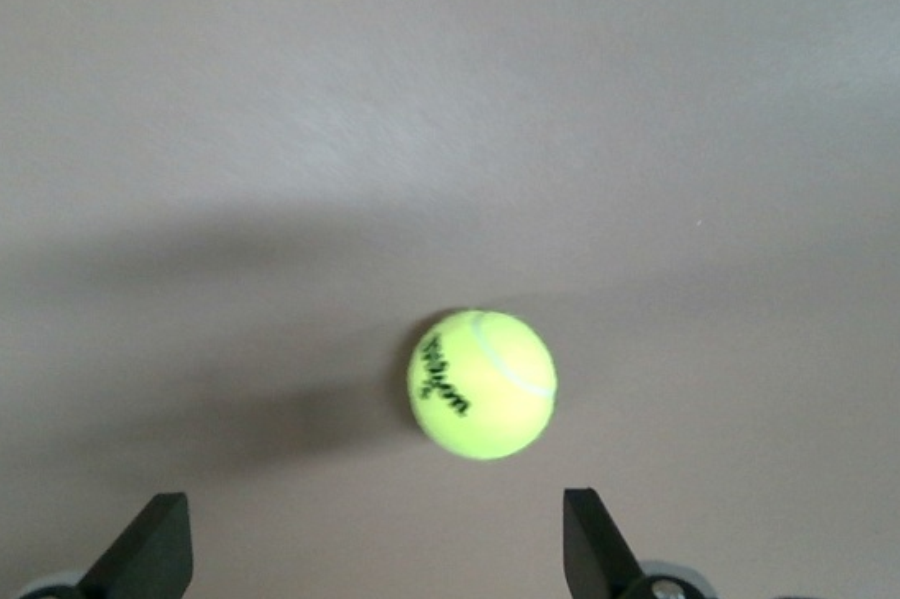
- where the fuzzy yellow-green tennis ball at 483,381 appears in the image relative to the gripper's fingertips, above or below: Above.
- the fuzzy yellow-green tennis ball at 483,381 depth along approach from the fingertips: 11.2 cm.
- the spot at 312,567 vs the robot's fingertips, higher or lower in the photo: Lower.
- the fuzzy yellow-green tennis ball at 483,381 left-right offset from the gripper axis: 4.0 cm right.
